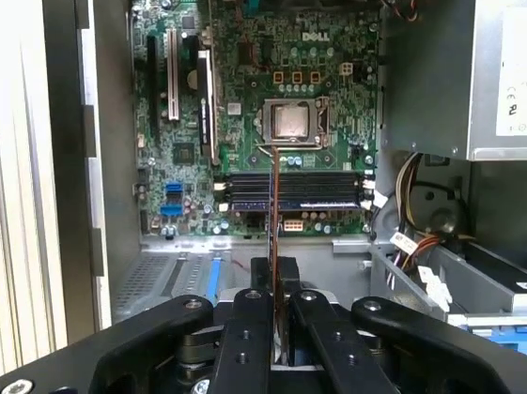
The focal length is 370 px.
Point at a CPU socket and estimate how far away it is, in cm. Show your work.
Position in the image: (292, 122)
Opposite edges: (260, 121), (328, 121)
Apparent size = 328 - 260 = 68 px
Physical size ≈ 6.8 cm
Depth = focal length * physical size / apparent size = 370 * 6.8 / 68 = 37.0 cm
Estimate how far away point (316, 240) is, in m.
0.405
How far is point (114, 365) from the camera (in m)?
0.086
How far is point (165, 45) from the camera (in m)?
0.364
